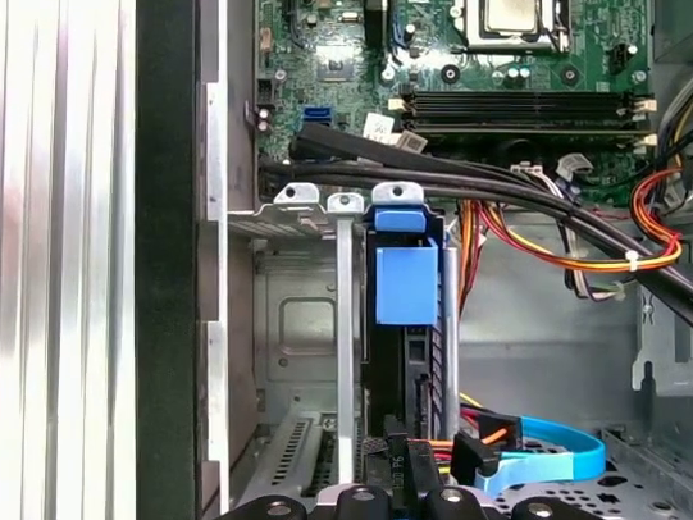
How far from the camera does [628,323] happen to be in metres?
0.32

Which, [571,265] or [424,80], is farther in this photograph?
[424,80]

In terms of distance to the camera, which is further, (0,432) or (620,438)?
(0,432)

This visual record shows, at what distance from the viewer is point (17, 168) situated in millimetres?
338

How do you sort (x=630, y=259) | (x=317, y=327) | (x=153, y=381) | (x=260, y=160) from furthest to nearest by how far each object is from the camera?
(x=317, y=327), (x=260, y=160), (x=630, y=259), (x=153, y=381)

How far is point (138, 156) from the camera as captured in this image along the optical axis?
0.515 feet

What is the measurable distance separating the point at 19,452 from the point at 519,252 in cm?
35.1

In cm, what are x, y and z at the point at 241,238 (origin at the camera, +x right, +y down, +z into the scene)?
(-5.9, -1.2, 28.9)

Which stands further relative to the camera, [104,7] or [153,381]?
[104,7]

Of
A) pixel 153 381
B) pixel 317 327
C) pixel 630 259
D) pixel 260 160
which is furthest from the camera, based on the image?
pixel 317 327

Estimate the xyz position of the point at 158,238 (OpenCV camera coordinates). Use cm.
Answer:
(-5.7, -0.6, 15.6)

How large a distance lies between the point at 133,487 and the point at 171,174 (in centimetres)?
9.6

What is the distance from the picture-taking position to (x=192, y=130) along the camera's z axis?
0.16 m

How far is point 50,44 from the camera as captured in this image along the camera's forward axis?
339 millimetres

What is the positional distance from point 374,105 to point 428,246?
16.0cm

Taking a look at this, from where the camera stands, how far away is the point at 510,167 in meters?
0.29

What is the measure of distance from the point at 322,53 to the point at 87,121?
0.527 ft

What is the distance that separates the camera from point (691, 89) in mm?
295

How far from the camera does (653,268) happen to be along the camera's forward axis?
22.5 centimetres

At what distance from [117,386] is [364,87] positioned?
0.816ft

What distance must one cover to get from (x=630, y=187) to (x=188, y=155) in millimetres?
272

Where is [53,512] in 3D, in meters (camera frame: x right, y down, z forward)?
(-0.192, 0.165, 0.335)

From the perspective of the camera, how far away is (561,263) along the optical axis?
235 millimetres
